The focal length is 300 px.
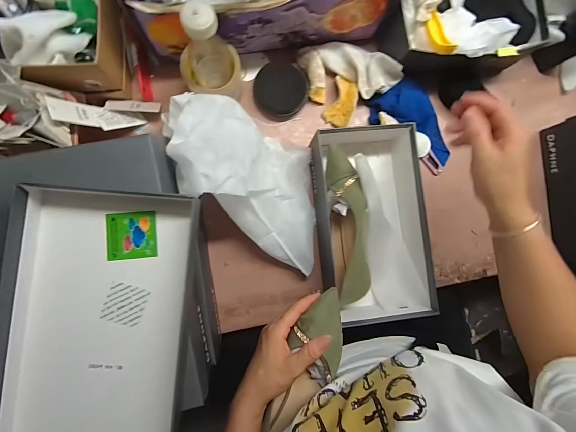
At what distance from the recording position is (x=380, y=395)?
294mm

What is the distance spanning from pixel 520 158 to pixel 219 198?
368mm

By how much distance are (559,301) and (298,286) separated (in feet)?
1.129

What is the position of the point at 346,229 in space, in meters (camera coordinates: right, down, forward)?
(0.101, 0.024, 0.526)

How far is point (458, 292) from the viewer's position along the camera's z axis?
86.1 cm

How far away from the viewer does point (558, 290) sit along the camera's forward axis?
33.0 centimetres

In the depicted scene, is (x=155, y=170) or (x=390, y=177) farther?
(x=390, y=177)

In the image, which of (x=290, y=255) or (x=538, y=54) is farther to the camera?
(x=538, y=54)

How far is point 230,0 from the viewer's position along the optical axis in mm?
389

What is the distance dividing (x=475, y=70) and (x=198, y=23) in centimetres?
48.6

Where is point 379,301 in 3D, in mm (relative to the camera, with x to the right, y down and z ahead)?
(157, 147, 527)

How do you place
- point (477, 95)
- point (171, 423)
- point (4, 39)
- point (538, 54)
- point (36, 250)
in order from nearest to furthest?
point (171, 423) → point (36, 250) → point (477, 95) → point (4, 39) → point (538, 54)

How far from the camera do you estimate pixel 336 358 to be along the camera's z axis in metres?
0.397

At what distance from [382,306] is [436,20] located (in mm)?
480

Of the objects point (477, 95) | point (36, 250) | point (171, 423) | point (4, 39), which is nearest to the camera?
point (171, 423)

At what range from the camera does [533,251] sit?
1.117ft

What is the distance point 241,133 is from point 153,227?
15.6 cm

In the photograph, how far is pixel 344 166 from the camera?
1.540ft

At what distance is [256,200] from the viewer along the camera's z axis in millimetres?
449

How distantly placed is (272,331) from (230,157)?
22.4 centimetres

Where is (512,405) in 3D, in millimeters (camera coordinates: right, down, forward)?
(170, 144, 233)

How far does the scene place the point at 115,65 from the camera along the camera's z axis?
1.494 ft

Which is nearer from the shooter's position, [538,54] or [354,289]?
[354,289]
